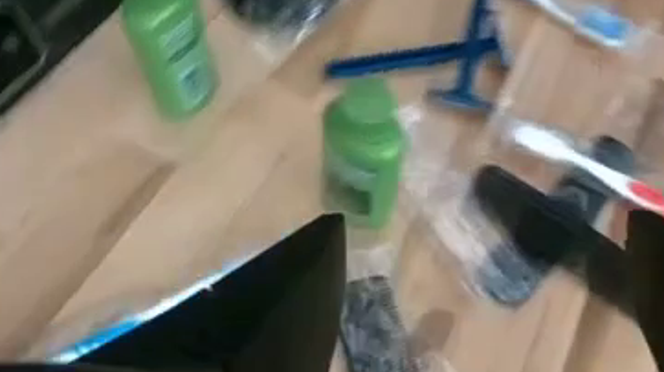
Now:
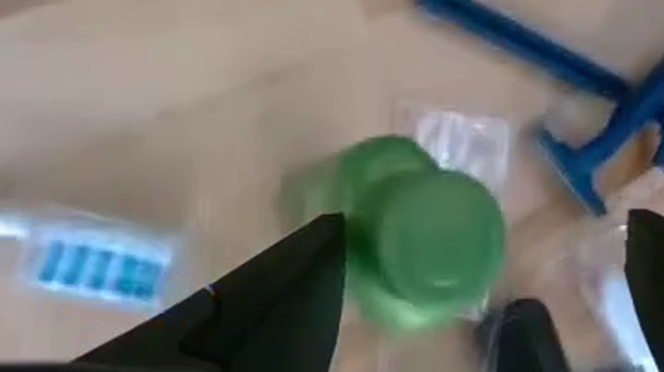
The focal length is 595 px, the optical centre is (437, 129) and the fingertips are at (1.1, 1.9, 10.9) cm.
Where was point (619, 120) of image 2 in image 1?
[469, 61]
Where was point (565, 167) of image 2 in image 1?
[457, 98]
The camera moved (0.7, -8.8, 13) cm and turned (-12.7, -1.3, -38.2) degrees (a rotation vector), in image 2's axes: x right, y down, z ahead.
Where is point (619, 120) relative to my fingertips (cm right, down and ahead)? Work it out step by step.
Same point in image 1: (469, 61)
Lens distortion: small
With the camera's turn undone = (469, 61) rotated by (12.7, 1.3, 38.2) degrees = (564, -27)
Shift in y = -27 - 120 = -147 px
Pixels from centre = -27 - 129 = -156 px
Depth = (focal length * move down - pixels from centre * move ahead) / shift = (595 * (-8.8) - (-156) * 13) / (-147) = (-5236 - (-2028)) / (-147) = -3208 / (-147) = 21.8 cm
Right of the camera = (x - centre x) * depth / focal length = (619 - 437) * 21.8 / 595 = 6.7 cm
Down from the camera = (y - centre y) * depth / focal length = (120 - 129) * 21.8 / 595 = -0.3 cm
From the fingertips = (right, down, depth) - fingertips = (6.7, -0.3, 21.8) - (1.1, 1.9, 10.9) = (5.6, -2.2, 10.9) cm
Between the fingers? no
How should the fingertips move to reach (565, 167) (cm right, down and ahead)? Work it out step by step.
Same point in image 1: (457, 98)
Lens distortion: small
With the camera's turn undone = (457, 98) rotated by (12.7, 1.3, 38.2) degrees = (529, -4)
Shift in y = -4 - 167 = -171 px
Pixels from centre = -4 - 129 = -133 px
Depth = (focal length * move down - pixels from centre * move ahead) / shift = (595 * (-8.8) - (-133) * 13) / (-171) = (-5236 - (-1729)) / (-171) = -3507 / (-171) = 20.5 cm
Right of the camera = (x - centre x) * depth / focal length = (565 - 437) * 20.5 / 595 = 4.4 cm
Down from the camera = (y - centre y) * depth / focal length = (167 - 129) * 20.5 / 595 = 1.3 cm
From the fingertips = (right, down, depth) - fingertips = (4.4, 1.3, 20.5) - (1.1, 1.9, 10.9) = (3.3, -0.6, 9.6) cm
Between the fingers? no
